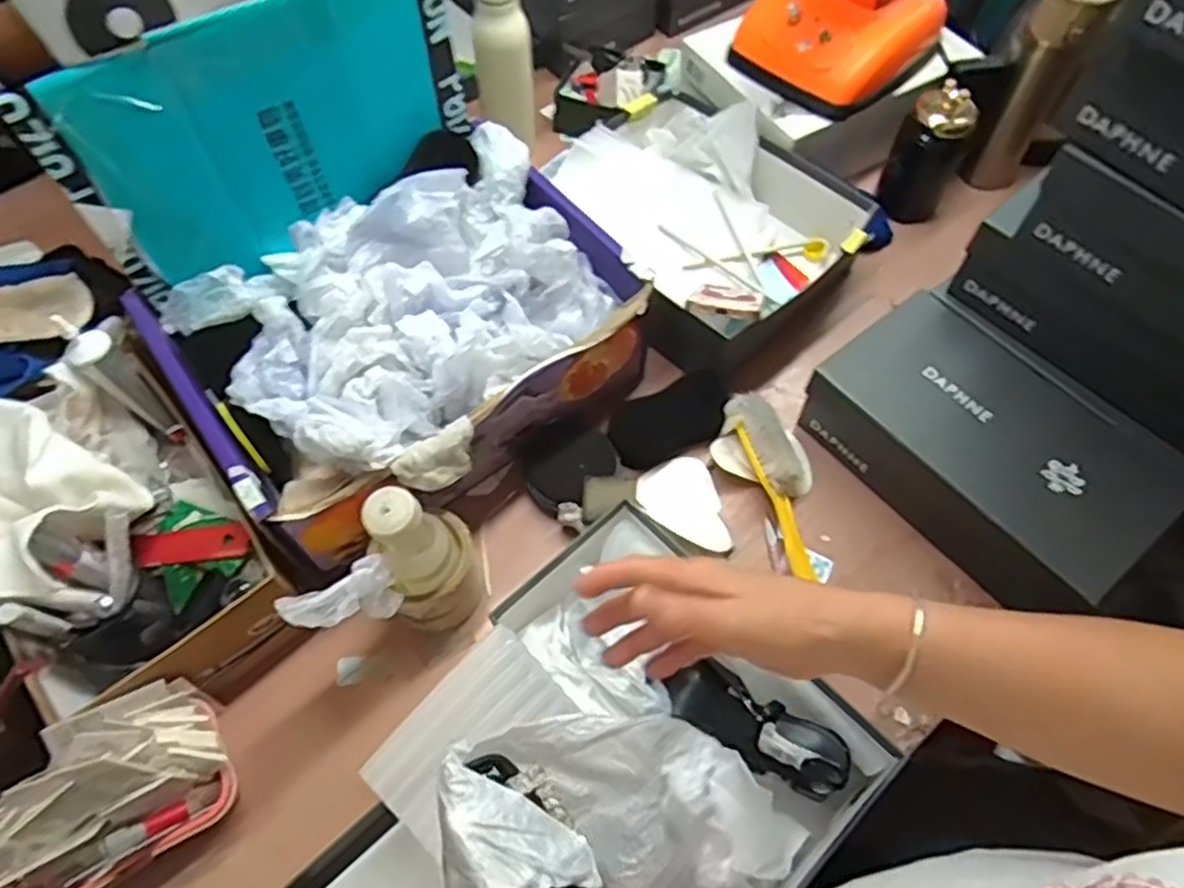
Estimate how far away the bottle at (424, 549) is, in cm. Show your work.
Edges: (393, 485), (452, 628)
Real span: about 13.0 cm
Span in pixels = sqrt((452 - 393)^2 + (628 - 485)^2) = 155 px
Focal length: about 760 px
Distance = focal length * real span / span in pixels = 760 * 13.0 / 155 = 63.7 cm
